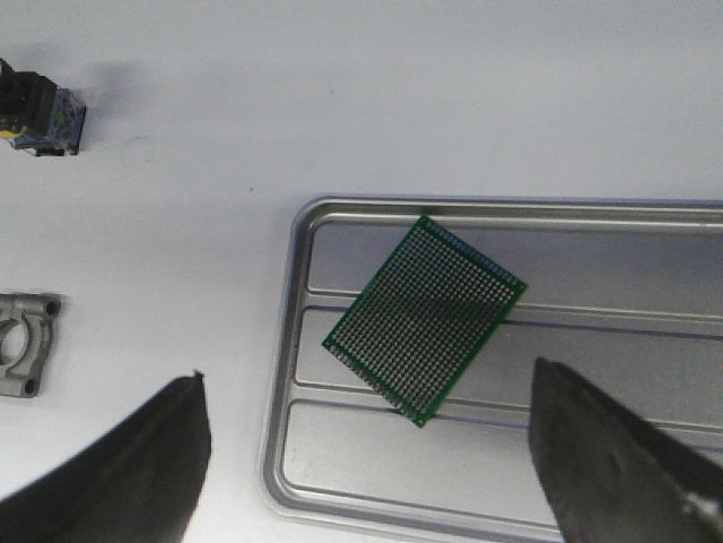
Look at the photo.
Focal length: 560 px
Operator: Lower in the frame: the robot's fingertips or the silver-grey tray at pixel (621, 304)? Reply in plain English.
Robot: The robot's fingertips are lower in the frame.
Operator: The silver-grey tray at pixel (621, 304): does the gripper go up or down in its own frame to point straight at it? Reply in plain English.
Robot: To aim directly at the silver-grey tray at pixel (621, 304), the end effector must shift, in its own frame, down.
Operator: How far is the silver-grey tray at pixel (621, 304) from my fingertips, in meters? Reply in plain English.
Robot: The gap from the gripper tips to the silver-grey tray at pixel (621, 304) is around 0.168m.
